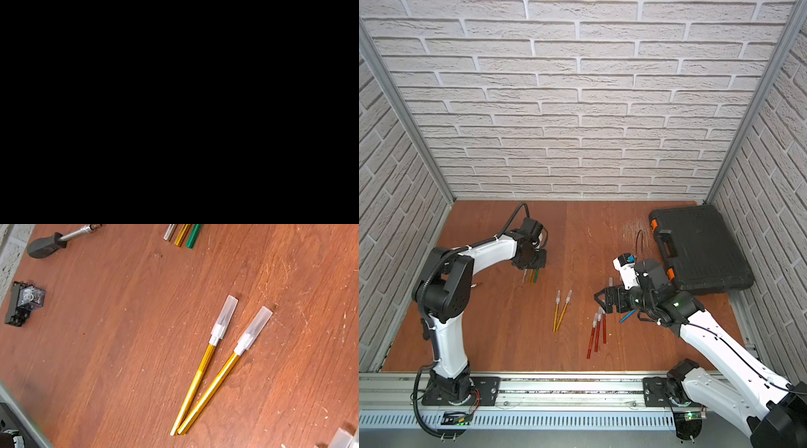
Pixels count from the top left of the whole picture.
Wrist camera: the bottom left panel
[request] From where this photo was taken, how far away is the surface at [11, 441] (centimeters)?
[reply] 47.6
[request] Find the distance between the surface at [335, 279] and the camera. [centimeters]
[reply] 23.7
[request] In this picture, how far from the camera is the surface at [75, 407] (centimeters)?
[reply] 43.9
[request] I need to know which of the surface at [327, 274] and the surface at [138, 368] is farther from the camera.
[reply] surface at [138, 368]
